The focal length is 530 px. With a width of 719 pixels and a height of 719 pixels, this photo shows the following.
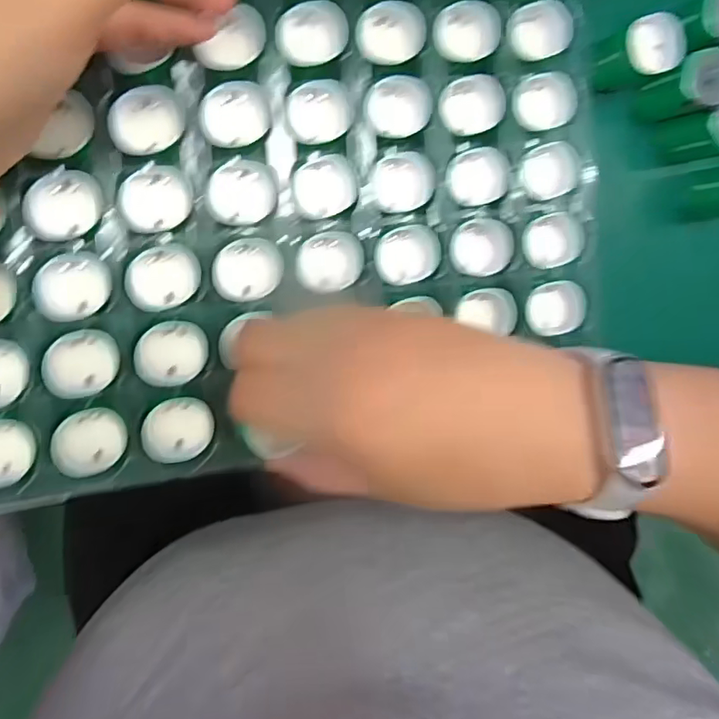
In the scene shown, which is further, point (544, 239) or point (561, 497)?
point (544, 239)

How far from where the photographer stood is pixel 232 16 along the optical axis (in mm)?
225

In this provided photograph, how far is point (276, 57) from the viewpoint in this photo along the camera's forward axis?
227 mm

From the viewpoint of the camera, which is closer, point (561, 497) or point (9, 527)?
point (561, 497)

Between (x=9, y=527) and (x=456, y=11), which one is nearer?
(x=456, y=11)

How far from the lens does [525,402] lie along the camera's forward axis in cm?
21.0

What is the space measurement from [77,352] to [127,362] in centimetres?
2.7

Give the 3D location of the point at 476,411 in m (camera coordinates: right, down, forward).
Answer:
(0.040, 0.016, 0.209)

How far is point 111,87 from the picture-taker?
0.203 metres

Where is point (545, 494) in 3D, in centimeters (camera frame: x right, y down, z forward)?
(6.2, 4.4, 20.9)

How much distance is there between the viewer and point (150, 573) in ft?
0.770

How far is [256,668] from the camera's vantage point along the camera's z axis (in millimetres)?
198

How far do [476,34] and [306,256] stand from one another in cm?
13.9

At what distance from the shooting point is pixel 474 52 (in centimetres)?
25.5

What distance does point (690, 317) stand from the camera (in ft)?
1.569

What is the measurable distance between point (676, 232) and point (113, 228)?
434 mm

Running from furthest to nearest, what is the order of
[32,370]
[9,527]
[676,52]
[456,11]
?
[9,527]
[676,52]
[456,11]
[32,370]

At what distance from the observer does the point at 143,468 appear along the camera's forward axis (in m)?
0.244

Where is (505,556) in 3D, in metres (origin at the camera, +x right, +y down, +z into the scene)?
(0.055, 0.075, 0.240)

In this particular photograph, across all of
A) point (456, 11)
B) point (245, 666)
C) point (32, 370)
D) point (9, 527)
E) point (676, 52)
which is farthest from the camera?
point (9, 527)

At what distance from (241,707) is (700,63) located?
36.4 centimetres

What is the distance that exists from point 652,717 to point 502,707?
4.6 centimetres

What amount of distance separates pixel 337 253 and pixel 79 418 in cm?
14.6
